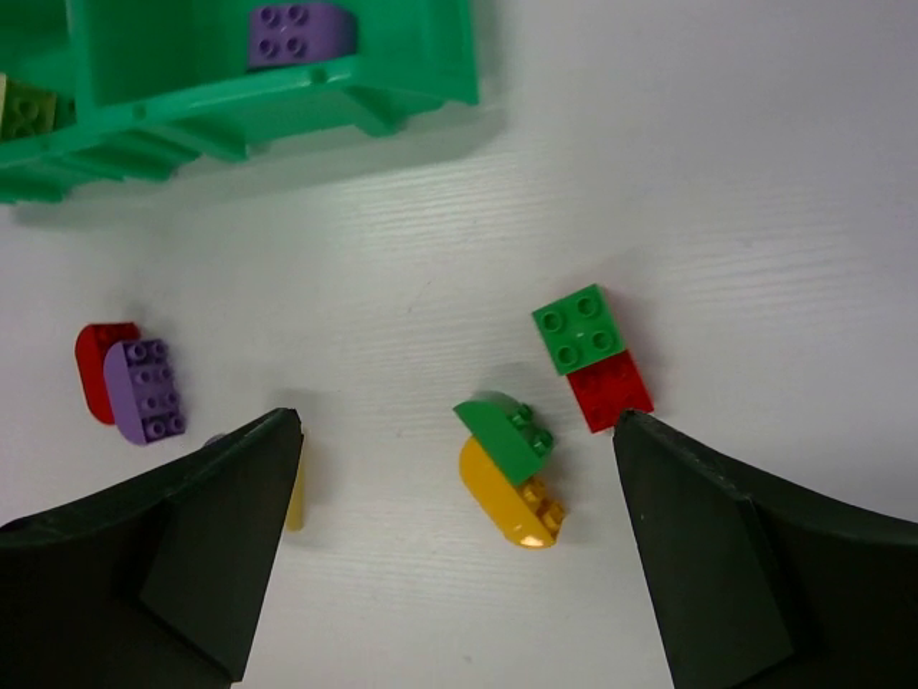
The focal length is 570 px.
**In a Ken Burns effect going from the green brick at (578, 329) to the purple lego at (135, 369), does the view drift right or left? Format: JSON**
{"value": "left"}

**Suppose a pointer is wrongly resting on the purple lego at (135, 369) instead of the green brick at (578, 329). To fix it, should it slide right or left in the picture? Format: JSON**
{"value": "right"}

